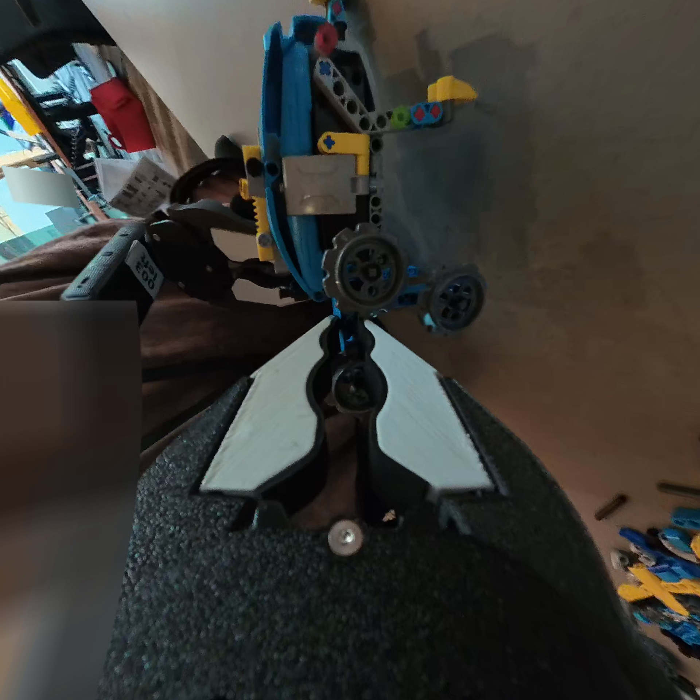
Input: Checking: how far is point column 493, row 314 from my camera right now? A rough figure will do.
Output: around 8 in
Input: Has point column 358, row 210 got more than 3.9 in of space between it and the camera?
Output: yes
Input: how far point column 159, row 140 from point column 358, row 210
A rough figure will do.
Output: around 130 in
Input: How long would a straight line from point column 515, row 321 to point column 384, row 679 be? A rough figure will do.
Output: around 8 in
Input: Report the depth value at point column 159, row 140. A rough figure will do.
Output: around 97 in
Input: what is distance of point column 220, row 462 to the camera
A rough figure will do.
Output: around 3 in
